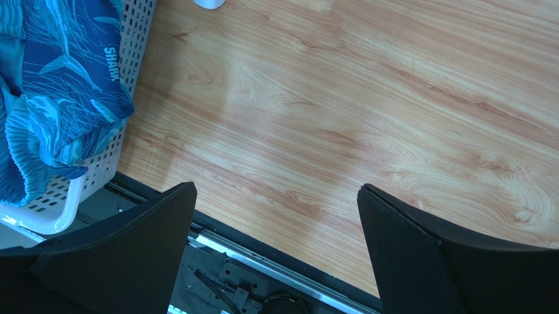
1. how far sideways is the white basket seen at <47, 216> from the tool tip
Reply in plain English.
Compared with the fingertips, the white basket sits off to the side by 0.248 metres to the left.
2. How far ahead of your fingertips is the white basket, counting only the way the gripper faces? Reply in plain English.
The fingertips would come level with the white basket after a forward move of 0.059 metres.
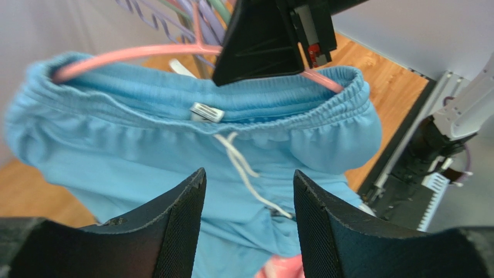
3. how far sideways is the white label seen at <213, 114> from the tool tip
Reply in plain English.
Compared with the fingertips, the white label seen at <213, 114> sits off to the side by 0.036 metres to the left.
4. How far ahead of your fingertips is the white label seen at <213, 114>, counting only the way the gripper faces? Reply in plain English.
The fingertips would come level with the white label seen at <213, 114> after a forward move of 0.097 metres.
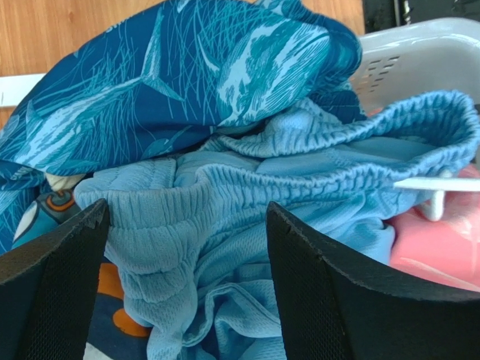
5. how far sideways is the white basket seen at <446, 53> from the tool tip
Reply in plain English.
Compared with the fingertips, the white basket sits off to the side by 0.144 metres to the right.
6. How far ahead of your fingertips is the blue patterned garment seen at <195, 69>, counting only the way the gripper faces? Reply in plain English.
The fingertips would come level with the blue patterned garment seen at <195, 69> after a forward move of 0.079 metres.
